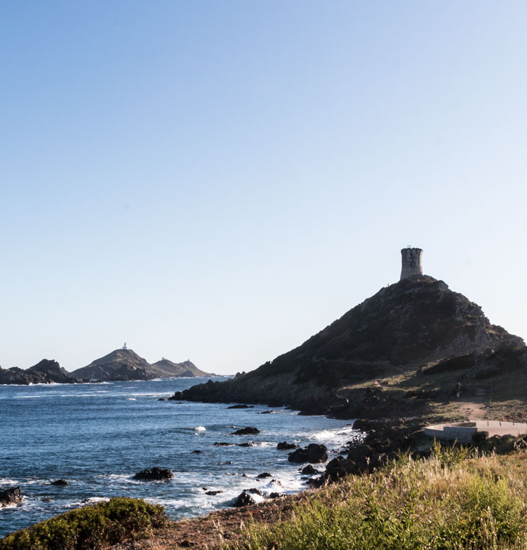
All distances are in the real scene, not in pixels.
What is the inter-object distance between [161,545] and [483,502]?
707 centimetres

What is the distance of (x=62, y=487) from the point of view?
3213 centimetres

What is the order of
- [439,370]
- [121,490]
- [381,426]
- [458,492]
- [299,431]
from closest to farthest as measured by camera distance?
[458,492], [121,490], [381,426], [299,431], [439,370]

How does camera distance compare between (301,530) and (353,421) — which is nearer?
(301,530)

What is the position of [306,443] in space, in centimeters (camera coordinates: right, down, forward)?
(403, 1594, 4985)

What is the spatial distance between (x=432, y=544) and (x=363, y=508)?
183cm

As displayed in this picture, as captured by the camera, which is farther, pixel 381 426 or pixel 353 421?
pixel 353 421

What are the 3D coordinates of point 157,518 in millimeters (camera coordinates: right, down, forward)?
(-3016, 6970, 15085)

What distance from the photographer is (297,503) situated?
13.2 metres

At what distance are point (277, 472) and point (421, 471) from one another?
26.9 metres

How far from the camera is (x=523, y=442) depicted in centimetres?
2070

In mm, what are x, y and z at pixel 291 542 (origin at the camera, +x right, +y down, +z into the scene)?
(408, 3899, 7686)

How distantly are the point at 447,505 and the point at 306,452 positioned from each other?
3444 centimetres

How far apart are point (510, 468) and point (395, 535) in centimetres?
851

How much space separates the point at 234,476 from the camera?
35257 millimetres

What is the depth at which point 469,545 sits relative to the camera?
7.00m

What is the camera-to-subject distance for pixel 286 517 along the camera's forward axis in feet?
39.7

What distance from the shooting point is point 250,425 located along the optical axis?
6768 cm

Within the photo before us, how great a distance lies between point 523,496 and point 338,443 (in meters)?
40.6

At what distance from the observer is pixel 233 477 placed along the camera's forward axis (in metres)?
35.0

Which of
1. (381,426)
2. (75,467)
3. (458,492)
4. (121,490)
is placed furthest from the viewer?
(381,426)

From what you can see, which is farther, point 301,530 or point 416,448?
point 416,448

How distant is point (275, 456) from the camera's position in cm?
4336
